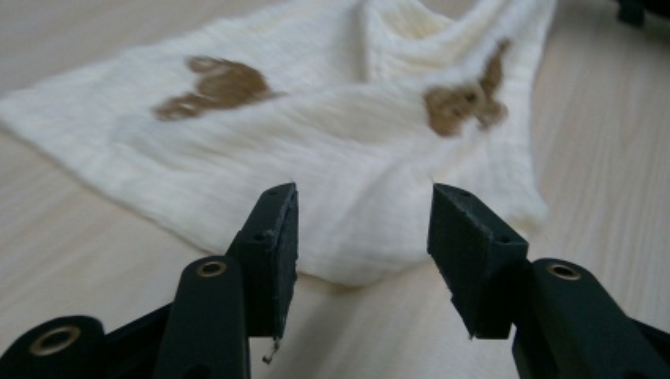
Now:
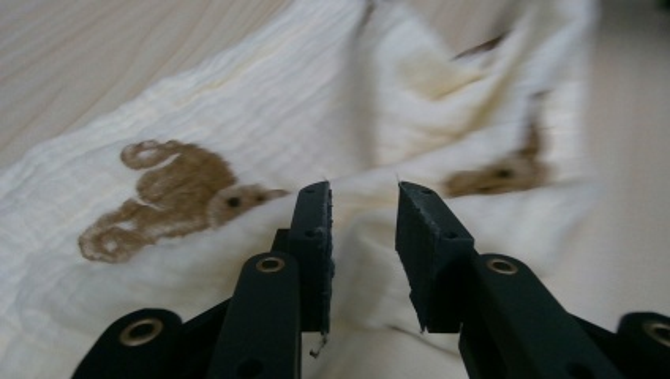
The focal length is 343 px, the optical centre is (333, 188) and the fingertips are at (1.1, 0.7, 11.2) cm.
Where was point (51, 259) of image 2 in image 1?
[134, 118]
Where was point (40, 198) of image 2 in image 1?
[129, 81]
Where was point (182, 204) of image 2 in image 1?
[227, 99]
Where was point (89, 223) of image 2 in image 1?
[159, 101]
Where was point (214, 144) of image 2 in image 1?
[255, 65]
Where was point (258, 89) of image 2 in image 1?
[289, 35]
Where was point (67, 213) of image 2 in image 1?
[144, 93]
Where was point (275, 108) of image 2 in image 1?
[302, 48]
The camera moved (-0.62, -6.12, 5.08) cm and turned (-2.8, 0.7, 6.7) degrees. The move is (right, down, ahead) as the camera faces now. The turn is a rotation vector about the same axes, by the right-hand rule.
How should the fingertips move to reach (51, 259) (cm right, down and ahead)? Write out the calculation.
Same point in image 1: (134, 118)
Lens distortion: small
Without the rotation = (134, 118) rotated by (2.8, -0.7, -6.7) degrees = (118, 124)
Disparity in y = 124 - 259 = -135 px
Pixels from centre = 124 - 188 = -64 px
Depth = (focal length * move down - pixels from centre * move ahead) / disparity = (343 * (-6.12) - (-64) * 5.08) / (-135) = (-2099.16 - (-325.12)) / (-135) = -1774.04 / (-135) = 13.1 cm
Right of the camera ~ -10.9 cm
Down from the camera ~ 2.8 cm
Offset = (right, down, depth) - fingertips = (-10.9, 2.8, 13.1) - (1.1, 0.7, 11.2) = (-12.0, 2.1, 1.9) cm
Between the fingers? no
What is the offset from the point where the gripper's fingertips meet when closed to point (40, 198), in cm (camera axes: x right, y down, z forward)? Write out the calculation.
Same point in image 1: (129, 81)
Lens distortion: small
Without the rotation = (129, 81) rotated by (2.8, -0.7, -6.7) degrees = (108, 87)
Disparity in y = 87 - 198 = -111 px
Pixels from centre = 87 - 188 = -101 px
Depth = (focal length * move down - pixels from centre * move ahead) / disparity = (343 * (-6.12) - (-101) * 5.08) / (-111) = (-2099.16 - (-513.08)) / (-111) = -1586.08 / (-111) = 14.3 cm
Right of the camera ~ -12.4 cm
Down from the camera ~ 0.4 cm
Offset = (right, down, depth) - fingertips = (-12.4, 0.4, 14.3) - (1.1, 0.7, 11.2) = (-13.5, -0.3, 3.1) cm
Between the fingers? no
